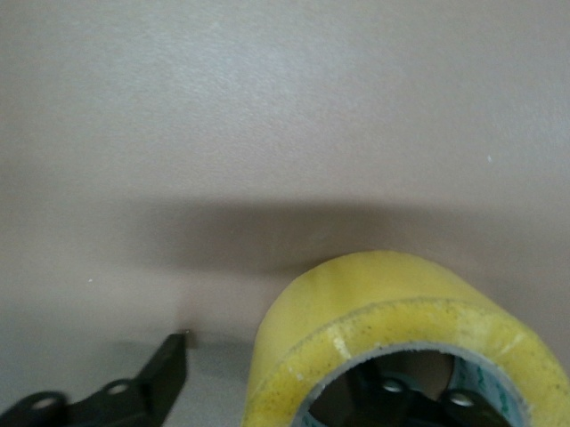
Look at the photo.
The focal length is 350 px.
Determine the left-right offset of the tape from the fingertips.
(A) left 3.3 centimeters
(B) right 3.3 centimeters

(B)

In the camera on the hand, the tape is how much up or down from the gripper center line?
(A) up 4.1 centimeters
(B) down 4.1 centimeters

(A)

